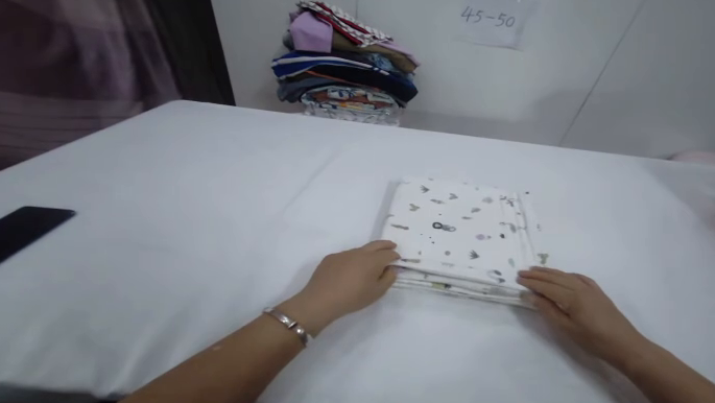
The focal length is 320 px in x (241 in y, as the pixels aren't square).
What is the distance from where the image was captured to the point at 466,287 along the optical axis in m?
0.388

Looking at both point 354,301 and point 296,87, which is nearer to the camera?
point 354,301

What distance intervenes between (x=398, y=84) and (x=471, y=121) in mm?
554

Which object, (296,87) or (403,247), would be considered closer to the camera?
(403,247)

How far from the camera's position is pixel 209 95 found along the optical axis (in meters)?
1.749

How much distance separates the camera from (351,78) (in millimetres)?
1017

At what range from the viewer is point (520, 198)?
0.537 metres

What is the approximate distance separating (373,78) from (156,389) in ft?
3.438

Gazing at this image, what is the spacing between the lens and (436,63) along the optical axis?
1.244 meters

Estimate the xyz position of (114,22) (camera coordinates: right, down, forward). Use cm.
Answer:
(-84.7, -85.3, 130.7)

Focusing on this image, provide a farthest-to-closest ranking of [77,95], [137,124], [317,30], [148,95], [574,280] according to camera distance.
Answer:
[148,95] > [77,95] > [317,30] > [137,124] > [574,280]

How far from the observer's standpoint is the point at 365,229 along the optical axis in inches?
20.78

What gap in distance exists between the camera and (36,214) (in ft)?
1.833

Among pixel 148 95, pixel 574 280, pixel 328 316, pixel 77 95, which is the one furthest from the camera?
pixel 148 95

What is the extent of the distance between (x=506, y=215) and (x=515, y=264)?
12.2 centimetres

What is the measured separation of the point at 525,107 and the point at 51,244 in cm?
156.0

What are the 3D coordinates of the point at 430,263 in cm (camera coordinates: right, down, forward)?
(9.6, 10.5, 40.5)

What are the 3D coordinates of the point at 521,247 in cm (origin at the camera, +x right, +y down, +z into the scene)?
(24.3, 9.2, 44.6)

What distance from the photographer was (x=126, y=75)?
1.422m

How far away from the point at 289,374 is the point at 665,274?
556 mm

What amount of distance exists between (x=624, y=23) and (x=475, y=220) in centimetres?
130.4

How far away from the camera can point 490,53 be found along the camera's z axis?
1183 millimetres

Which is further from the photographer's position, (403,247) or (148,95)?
(148,95)
